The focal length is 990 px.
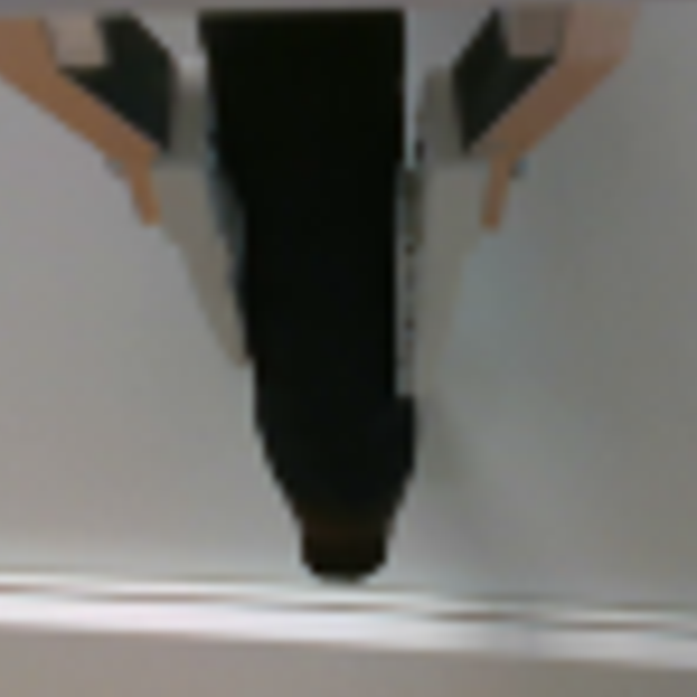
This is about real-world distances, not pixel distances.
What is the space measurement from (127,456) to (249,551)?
0.057 m

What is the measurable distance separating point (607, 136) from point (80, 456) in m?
0.197

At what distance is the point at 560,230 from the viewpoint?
292 millimetres

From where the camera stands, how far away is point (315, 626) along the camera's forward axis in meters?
0.359

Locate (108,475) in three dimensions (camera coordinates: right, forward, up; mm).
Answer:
(-81, 339, -43)

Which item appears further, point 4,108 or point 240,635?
point 240,635

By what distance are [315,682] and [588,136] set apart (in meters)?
0.216

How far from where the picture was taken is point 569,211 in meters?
0.288

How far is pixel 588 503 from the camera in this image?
1.148 ft

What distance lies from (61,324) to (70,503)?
0.240ft

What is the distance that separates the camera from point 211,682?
364mm

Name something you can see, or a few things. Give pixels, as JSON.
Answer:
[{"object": "black handle", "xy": [324, 268]}]

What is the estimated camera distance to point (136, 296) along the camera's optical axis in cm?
30.0

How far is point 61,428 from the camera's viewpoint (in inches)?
12.90

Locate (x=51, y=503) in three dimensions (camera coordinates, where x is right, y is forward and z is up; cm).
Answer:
(-10.2, 34.6, -5.4)

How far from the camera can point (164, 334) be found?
0.307m

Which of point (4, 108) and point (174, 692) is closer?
point (4, 108)
